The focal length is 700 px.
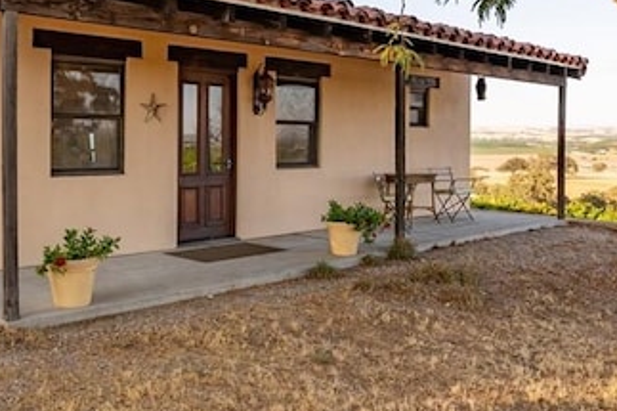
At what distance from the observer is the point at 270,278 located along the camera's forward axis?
21.6ft

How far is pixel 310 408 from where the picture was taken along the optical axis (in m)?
3.72

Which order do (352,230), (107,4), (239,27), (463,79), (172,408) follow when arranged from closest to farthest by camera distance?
(172,408) < (107,4) < (239,27) < (352,230) < (463,79)

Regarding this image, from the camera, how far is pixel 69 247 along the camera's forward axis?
5152 mm

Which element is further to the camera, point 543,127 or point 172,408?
point 543,127

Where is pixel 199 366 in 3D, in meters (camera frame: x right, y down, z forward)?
(-0.67, 0.97, 4.30)

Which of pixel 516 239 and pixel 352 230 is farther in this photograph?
pixel 516 239

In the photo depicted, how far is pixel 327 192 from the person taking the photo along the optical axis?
9.57 m

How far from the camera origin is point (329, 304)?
580 centimetres

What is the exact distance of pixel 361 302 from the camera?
19.3 feet

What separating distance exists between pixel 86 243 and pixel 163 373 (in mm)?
1536

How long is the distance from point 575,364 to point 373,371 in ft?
4.47

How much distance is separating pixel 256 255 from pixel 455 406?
3904 mm

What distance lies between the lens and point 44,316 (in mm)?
4993

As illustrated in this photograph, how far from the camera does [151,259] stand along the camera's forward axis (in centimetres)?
711

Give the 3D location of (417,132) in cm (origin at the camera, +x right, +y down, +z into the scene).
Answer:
(167, -115, 1094)

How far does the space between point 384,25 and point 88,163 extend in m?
3.49

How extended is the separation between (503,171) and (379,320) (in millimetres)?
22201

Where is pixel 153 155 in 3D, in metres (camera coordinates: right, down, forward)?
(-1.68, -0.54, 7.41)

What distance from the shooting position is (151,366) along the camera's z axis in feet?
13.9

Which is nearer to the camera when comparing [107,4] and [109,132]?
[107,4]

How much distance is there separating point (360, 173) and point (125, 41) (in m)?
4.23

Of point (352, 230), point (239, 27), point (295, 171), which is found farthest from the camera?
point (295, 171)
